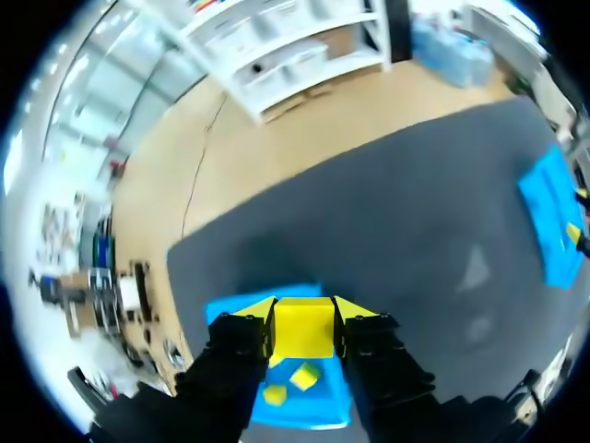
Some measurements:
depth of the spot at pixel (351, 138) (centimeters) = 107.7
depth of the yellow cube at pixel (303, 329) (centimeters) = 10.1
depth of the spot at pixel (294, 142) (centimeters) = 118.2
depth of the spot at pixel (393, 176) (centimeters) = 26.3
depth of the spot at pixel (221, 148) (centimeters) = 136.0
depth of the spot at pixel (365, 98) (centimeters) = 108.5
